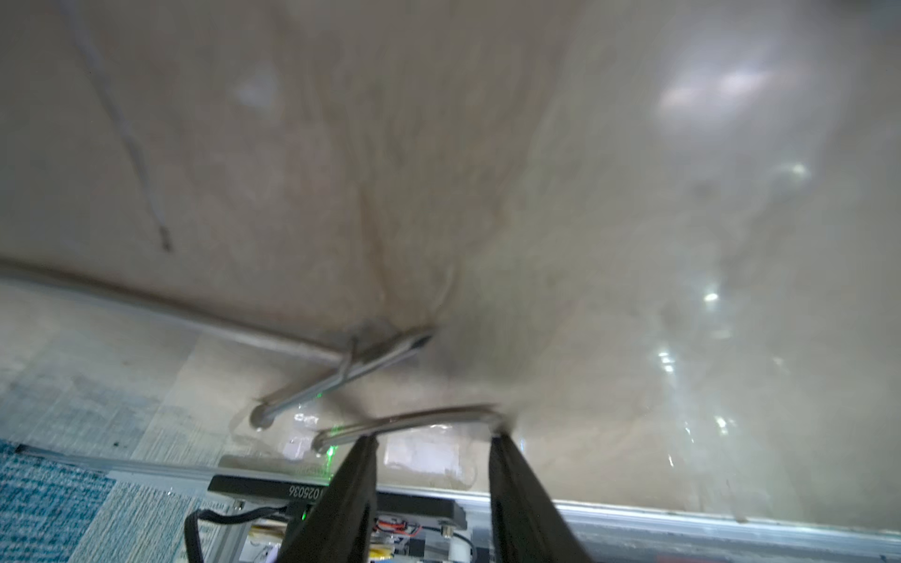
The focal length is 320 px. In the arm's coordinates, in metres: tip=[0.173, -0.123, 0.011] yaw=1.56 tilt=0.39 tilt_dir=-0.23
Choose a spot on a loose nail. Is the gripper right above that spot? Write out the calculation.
Loose nail: pixel (404, 422)
Going straight down, the gripper lands at: (442, 438)
Gap right in the image ≈ -0.010 m
Gap up in the image ≈ 0.015 m
Image right, in the arm's axes = (cos(yaw), sin(yaw)) = (cos(1.56), sin(1.56)) = (0.011, 1.000)
Image up, in the arm's axes = (-sin(yaw), cos(yaw)) = (-1.000, 0.011)
Move = gap right × image right + gap up × image up = -0.010 × (0.011, 1.000) + 0.015 × (-1.000, 0.011) = (-0.015, -0.010) m
Goal = tip + move = (0.173, -0.123) + (-0.015, -0.010) = (0.158, -0.133) m
Length of the move = √((-0.015)² + (-0.010)²) = 0.018 m
Lined up (within 0.02 m)? 0.018 < 0.02, so yes
